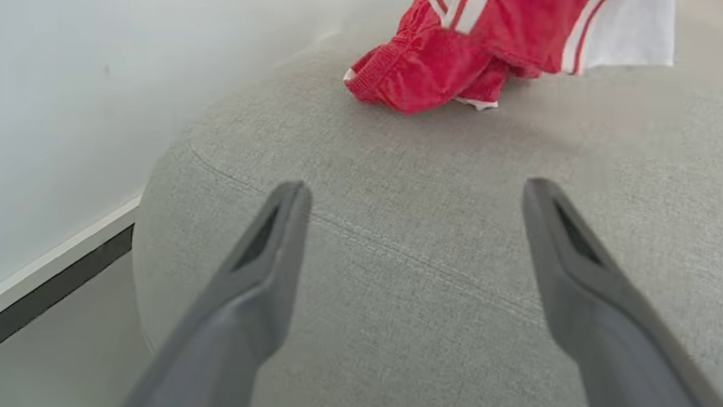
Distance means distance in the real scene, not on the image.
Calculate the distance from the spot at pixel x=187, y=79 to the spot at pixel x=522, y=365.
57.7 cm

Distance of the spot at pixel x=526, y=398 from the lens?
31.5 cm

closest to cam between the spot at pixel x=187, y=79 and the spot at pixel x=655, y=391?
the spot at pixel x=655, y=391

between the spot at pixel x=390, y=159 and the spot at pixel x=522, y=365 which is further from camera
the spot at pixel x=390, y=159

